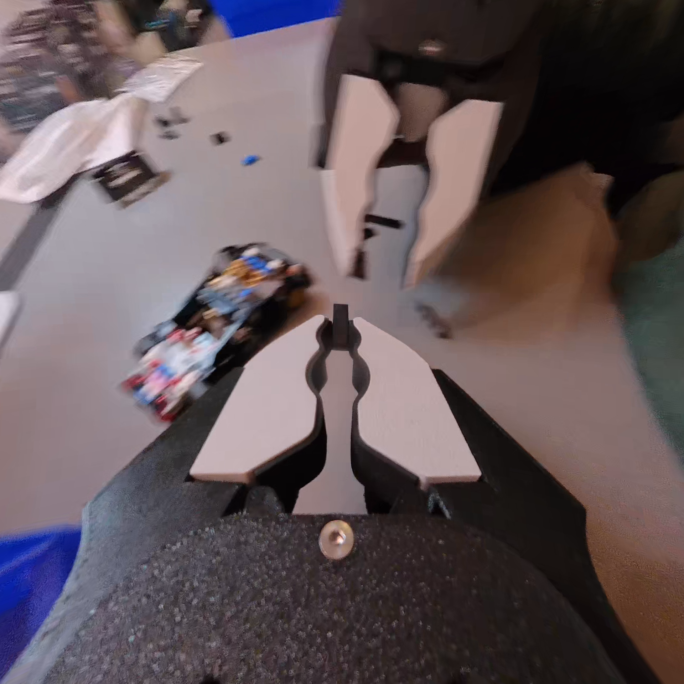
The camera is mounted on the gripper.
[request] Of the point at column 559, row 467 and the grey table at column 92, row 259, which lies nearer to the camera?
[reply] The point at column 559, row 467.
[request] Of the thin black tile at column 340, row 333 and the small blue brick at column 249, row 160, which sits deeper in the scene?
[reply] The small blue brick.
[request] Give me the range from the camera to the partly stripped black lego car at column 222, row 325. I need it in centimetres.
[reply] 21.2 centimetres.
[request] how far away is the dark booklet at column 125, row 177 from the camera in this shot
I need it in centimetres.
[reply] 32.1 centimetres.
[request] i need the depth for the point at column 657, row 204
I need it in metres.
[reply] 0.202 metres.
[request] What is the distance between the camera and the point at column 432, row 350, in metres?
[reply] 0.201 metres.
